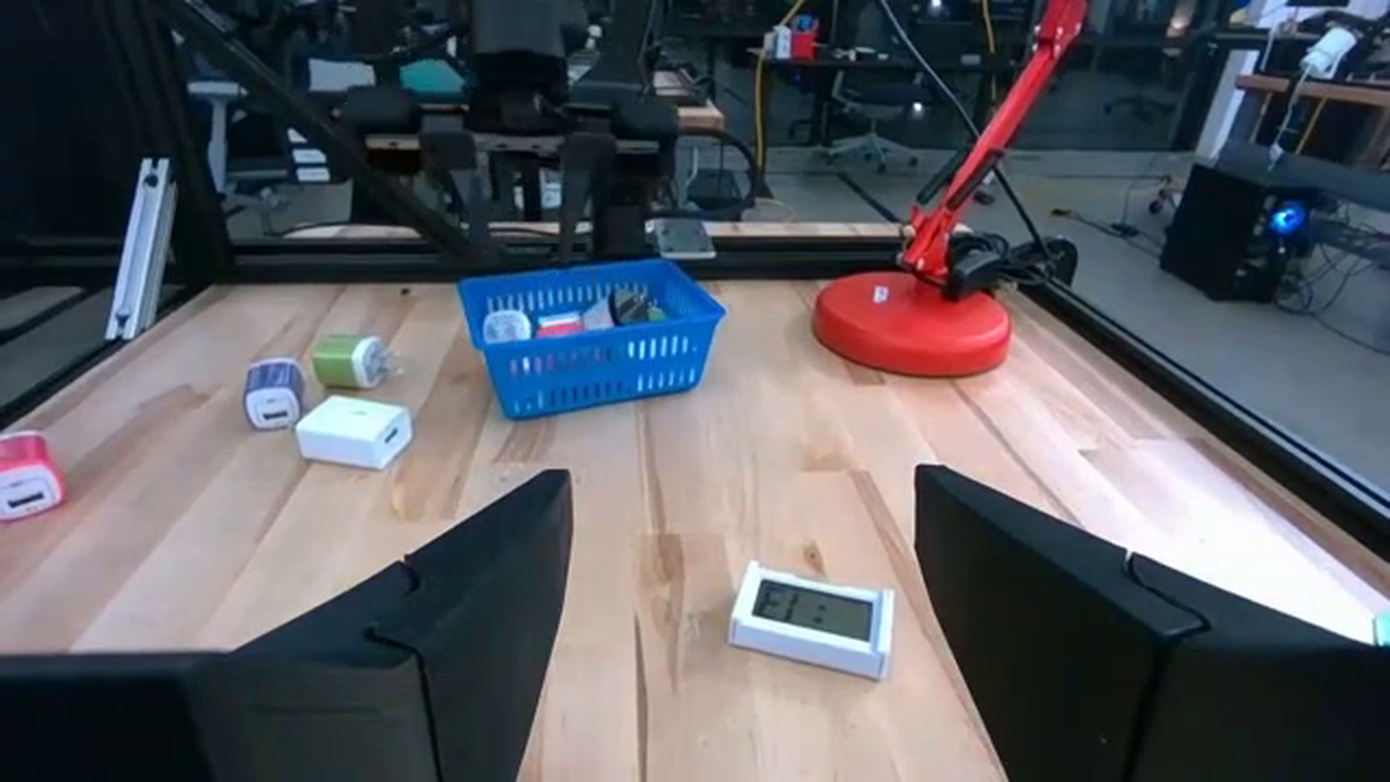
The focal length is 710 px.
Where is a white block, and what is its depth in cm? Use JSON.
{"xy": [355, 433], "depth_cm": 37.6}
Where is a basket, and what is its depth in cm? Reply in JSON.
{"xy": [624, 361], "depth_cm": 42.9}
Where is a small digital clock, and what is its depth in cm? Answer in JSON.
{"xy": [817, 622], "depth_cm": 28.0}
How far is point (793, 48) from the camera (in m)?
3.580
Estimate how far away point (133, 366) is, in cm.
47.9
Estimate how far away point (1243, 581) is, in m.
0.324
